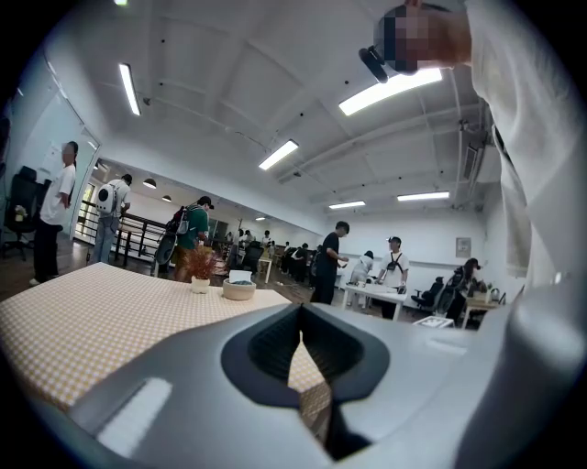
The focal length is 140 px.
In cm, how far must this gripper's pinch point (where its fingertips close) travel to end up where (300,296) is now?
364.3

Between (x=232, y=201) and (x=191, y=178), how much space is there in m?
1.241

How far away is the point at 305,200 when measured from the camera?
17.051 feet

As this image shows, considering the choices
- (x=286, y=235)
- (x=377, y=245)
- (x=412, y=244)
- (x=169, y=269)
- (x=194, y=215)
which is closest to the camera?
(x=194, y=215)

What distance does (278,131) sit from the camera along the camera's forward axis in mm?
2644

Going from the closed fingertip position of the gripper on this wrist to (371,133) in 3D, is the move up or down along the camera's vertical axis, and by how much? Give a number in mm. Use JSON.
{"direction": "up", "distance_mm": 1920}

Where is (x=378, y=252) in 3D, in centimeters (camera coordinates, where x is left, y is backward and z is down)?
(-274.5, -425.0, 61.4)

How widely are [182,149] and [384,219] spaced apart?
6.389 m

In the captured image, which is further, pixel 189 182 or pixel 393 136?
pixel 189 182

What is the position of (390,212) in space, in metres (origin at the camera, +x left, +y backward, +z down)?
(-3.257, -4.264, -0.776)

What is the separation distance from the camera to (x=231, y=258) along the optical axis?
3.017 metres

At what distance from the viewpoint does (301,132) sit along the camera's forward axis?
8.442 ft

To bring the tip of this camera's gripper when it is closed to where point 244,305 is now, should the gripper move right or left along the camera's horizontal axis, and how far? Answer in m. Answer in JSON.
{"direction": "left", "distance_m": 0.287}

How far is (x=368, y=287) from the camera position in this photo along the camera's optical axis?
1807mm

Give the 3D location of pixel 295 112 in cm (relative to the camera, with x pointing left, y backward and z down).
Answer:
(2.0, -213.5, -234.0)

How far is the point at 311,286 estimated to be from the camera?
4.749 m

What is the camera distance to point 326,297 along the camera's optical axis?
201.9cm

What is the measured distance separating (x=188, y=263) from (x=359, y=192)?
14.986 ft

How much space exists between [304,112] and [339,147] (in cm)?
99.5

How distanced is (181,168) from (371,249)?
610.9 centimetres

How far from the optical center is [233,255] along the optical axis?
3082mm

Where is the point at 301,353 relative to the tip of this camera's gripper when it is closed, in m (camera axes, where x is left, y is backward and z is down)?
(-0.007, -0.266, 0.344)

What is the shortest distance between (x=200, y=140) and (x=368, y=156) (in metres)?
4.181

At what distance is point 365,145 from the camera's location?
236.0 centimetres

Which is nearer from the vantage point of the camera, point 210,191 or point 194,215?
point 194,215

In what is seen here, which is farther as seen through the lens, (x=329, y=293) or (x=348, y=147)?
(x=348, y=147)

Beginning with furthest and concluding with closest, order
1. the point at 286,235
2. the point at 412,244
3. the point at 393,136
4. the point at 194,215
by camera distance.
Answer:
1. the point at 286,235
2. the point at 412,244
3. the point at 393,136
4. the point at 194,215
